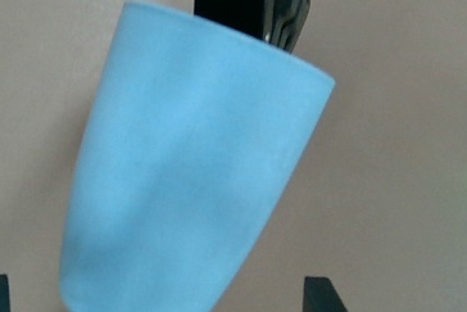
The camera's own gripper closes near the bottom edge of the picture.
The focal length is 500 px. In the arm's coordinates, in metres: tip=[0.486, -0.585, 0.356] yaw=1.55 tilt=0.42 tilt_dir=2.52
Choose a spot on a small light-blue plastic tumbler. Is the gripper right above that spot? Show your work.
Small light-blue plastic tumbler: pixel (204, 116)
Spot straight below the gripper: (143, 299)
Offset right in the image ≈ 0.015 m
Offset up in the image ≈ 0.062 m
Image right, in the arm's axes = (cos(yaw), sin(yaw)) = (cos(1.55), sin(1.55)) = (0.021, 1.000)
Image up, in the arm's axes = (-sin(yaw), cos(yaw)) = (-1.000, 0.021)
Move = offset right * image right + offset up * image up = 0.015 * (0.021, 1.000) + 0.062 * (-1.000, 0.021) = (-0.062, 0.016) m
New position = tip + move = (0.486, -0.585) + (-0.062, 0.016) = (0.424, -0.569) m
Distance to move = sqrt((-0.062)^2 + 0.016^2) = 0.064 m
Lined up (within 0.02 m)? 0.064 >= 0.02, so no
